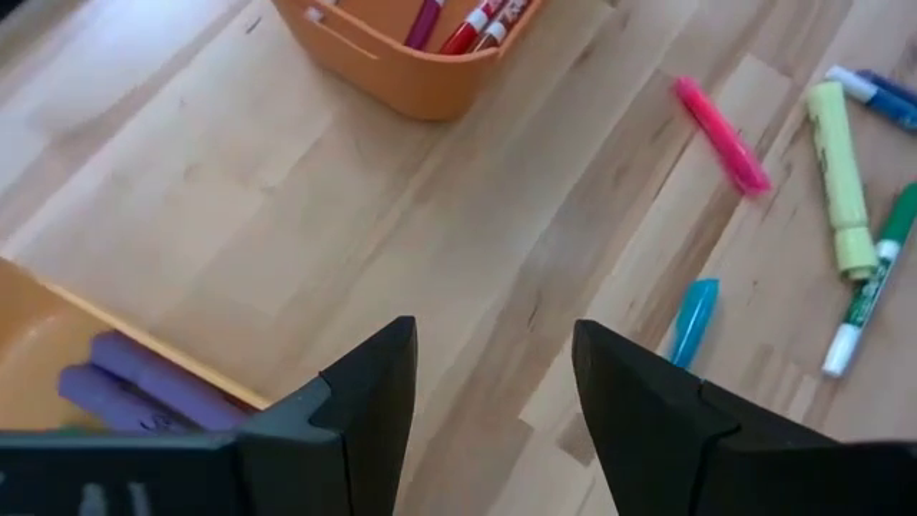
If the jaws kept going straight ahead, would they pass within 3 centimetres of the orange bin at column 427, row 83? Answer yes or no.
No
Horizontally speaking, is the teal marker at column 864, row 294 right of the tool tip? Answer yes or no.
Yes
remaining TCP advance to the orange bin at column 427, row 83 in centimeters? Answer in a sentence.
Depth-wise, along the approach, the orange bin at column 427, row 83 lies in front of the fingers by 13.6 centimetres.
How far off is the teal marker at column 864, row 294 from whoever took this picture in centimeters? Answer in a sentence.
The camera sees the teal marker at column 864, row 294 at a depth of 26.4 centimetres.
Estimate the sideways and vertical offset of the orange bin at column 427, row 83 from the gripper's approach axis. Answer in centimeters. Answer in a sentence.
In the end effector's frame, pointing the fingers straight at the orange bin at column 427, row 83 calls for a shift of 2.7 centimetres left and 6.0 centimetres up.
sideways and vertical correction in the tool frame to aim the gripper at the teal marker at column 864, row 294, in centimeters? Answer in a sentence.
The sideways and vertical offset from the gripper's axis to the teal marker at column 864, row 294 is 22.1 centimetres right and 5.2 centimetres down.
